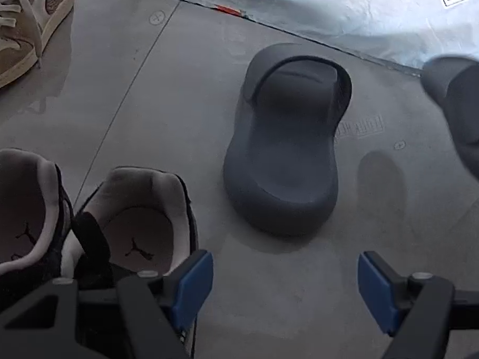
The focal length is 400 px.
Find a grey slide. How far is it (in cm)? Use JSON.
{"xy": [281, 179], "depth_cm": 31.9}
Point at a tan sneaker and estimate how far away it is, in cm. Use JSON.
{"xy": [18, 10], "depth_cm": 30.2}
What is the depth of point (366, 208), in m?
0.384
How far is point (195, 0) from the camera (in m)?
0.531
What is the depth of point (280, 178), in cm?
31.8
